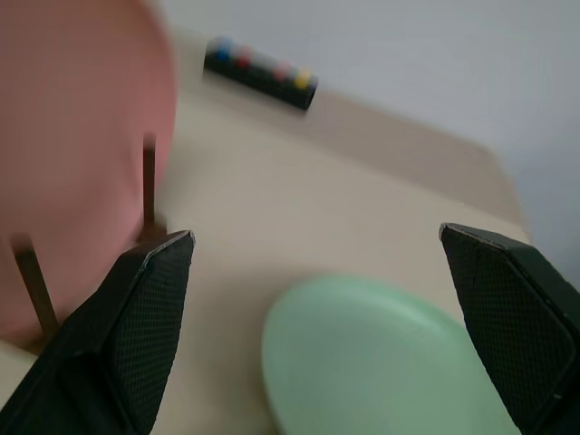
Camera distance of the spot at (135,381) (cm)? 6.5 centimetres
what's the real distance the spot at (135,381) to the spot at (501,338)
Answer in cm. 7.4 centimetres
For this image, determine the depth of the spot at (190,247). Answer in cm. 10.1 centimetres
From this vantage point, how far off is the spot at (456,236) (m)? 0.094 metres
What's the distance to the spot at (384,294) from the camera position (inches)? 11.6 inches
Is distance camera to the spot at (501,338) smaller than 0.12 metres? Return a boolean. True
